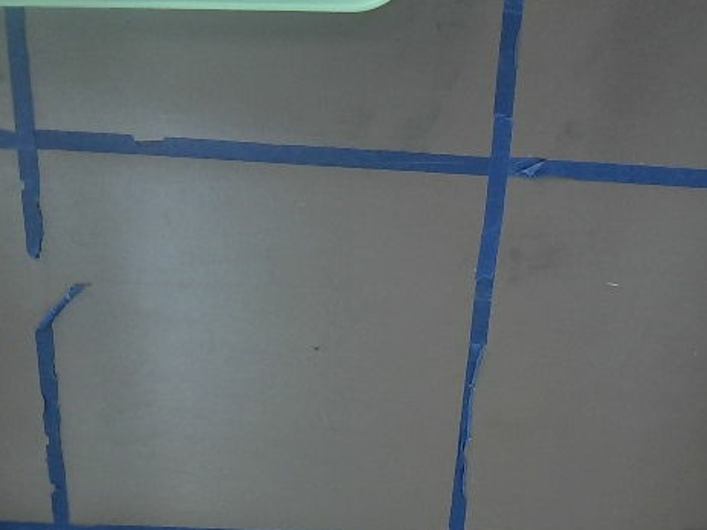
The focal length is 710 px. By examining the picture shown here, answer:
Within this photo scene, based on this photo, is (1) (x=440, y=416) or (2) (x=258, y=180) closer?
(2) (x=258, y=180)

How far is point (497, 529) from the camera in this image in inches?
17.02

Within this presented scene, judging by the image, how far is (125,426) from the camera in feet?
1.38

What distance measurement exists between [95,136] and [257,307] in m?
0.12

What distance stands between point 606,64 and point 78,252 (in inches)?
11.52

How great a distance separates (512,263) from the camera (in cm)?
38.5

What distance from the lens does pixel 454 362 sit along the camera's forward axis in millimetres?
402

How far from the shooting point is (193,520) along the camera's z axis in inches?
17.15

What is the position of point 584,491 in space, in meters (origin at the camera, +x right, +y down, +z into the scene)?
(0.142, 0.140, 0.423)

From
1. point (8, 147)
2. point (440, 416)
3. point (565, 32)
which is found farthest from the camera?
point (440, 416)

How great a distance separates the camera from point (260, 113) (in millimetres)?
368

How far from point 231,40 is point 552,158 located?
0.566 feet

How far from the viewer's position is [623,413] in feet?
1.34

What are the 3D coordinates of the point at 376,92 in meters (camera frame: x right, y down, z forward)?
(0.012, -0.087, 0.363)

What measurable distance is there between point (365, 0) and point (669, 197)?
0.619ft

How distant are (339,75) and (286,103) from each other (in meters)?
0.03

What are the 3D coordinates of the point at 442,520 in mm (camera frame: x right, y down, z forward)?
(55, 159, 431)

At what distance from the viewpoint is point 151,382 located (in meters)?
0.41

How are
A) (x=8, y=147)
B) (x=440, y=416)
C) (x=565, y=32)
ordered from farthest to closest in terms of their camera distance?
(x=440, y=416) > (x=8, y=147) > (x=565, y=32)

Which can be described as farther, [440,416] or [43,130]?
[440,416]

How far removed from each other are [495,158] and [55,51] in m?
0.23

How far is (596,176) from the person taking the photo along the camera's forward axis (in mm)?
370

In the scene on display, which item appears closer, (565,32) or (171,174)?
(565,32)
